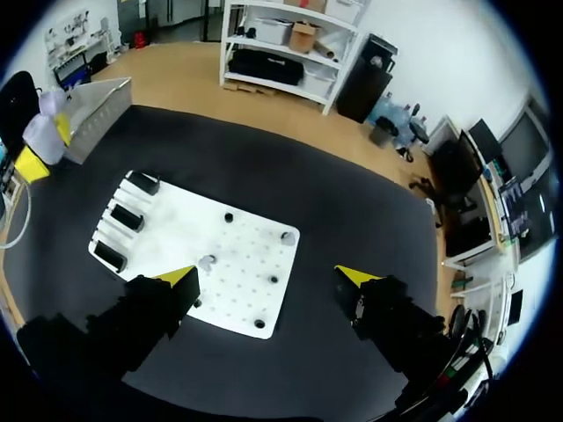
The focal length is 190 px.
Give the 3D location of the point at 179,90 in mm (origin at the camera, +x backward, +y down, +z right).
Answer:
(-1525, -1214, -964)

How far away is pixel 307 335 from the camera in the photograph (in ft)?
0.66

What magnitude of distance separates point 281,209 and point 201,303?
17.6 centimetres

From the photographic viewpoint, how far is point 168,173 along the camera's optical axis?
27.1cm

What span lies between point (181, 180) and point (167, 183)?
2.4cm

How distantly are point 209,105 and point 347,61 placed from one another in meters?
1.30

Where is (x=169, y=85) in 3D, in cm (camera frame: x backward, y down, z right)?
(-154.5, -133.9, -114.2)

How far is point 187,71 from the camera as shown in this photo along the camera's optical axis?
1.73 m

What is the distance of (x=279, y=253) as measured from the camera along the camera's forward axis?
243mm

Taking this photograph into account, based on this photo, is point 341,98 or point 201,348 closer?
point 201,348

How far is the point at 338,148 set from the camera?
59.38 inches

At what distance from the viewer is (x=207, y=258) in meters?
0.19

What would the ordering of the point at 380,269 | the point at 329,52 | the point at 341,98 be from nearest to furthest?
the point at 380,269 < the point at 329,52 < the point at 341,98

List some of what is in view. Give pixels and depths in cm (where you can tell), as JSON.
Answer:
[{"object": "grey box", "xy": [98, 104]}, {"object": "board", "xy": [247, 294], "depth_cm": 21.1}, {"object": "earbud", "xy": [208, 260], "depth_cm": 19.3}]

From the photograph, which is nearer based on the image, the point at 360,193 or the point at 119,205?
the point at 119,205

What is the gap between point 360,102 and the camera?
1590 mm

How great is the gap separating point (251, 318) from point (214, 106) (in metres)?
1.70

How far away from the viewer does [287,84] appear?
1.59 meters
